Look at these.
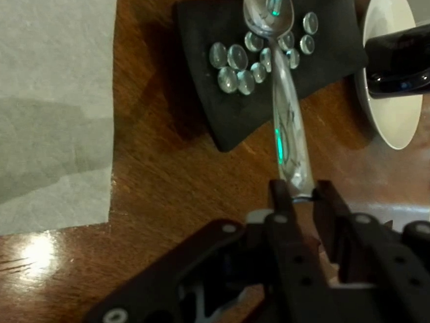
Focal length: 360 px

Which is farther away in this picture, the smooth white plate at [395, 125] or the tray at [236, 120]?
the smooth white plate
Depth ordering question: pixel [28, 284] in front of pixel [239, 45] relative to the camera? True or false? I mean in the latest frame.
true
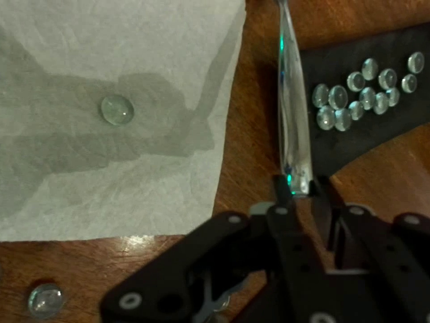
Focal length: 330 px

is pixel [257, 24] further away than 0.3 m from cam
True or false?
false
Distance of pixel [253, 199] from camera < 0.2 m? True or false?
false
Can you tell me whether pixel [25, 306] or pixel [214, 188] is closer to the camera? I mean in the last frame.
pixel [25, 306]
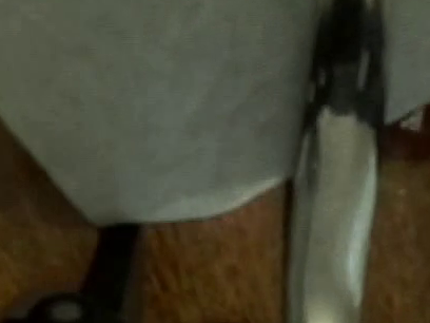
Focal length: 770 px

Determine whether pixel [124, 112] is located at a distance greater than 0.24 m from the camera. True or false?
false
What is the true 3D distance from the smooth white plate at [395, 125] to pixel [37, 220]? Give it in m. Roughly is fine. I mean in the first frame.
~0.48 m
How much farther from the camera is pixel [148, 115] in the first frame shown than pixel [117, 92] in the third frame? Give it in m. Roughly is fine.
0.10 m
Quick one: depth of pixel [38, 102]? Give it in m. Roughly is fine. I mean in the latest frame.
~0.14 m
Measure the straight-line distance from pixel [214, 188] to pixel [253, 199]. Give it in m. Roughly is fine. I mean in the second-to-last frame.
~0.04 m
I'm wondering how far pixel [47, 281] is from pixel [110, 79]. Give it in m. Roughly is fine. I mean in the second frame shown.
~0.12 m
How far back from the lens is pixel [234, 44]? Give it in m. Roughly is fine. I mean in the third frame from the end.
~0.27 m
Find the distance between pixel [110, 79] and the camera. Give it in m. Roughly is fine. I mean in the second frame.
~0.19 m
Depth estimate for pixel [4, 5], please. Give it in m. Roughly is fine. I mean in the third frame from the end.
~0.18 m
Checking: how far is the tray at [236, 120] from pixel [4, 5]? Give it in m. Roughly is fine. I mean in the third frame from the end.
~0.15 m
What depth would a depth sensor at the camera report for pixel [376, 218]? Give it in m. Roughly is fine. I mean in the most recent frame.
~0.16 m
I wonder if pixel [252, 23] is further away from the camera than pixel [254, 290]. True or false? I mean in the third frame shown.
false
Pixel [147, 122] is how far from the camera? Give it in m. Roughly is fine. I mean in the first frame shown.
~0.24 m
